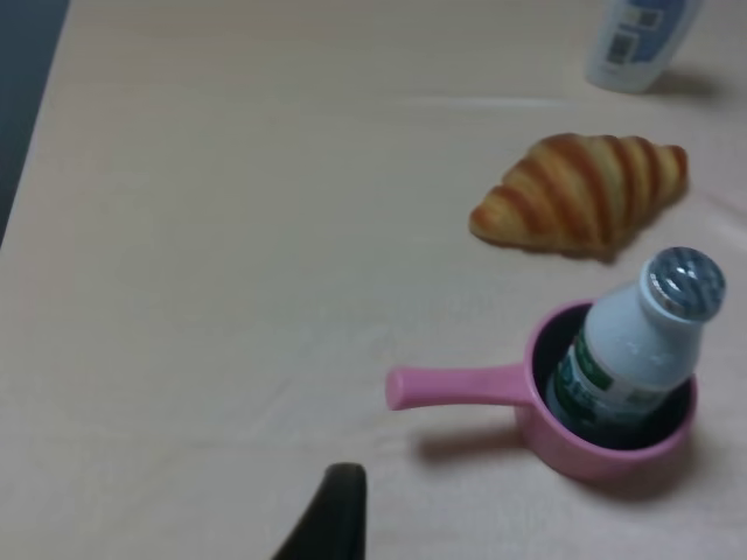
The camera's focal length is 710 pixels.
Judging by the image, how wide do you think the croissant is? (Unit: centimetres) Format: JSON
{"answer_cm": 7.2}

